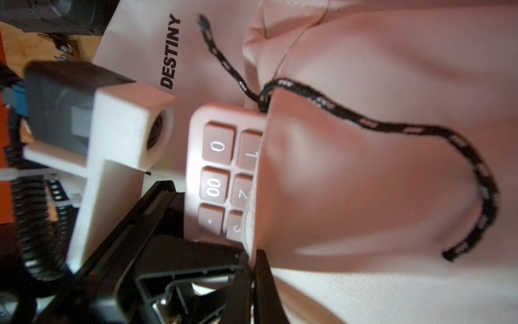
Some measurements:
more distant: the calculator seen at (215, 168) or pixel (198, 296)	pixel (198, 296)
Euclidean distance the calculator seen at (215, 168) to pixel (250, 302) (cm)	6
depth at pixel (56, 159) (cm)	7
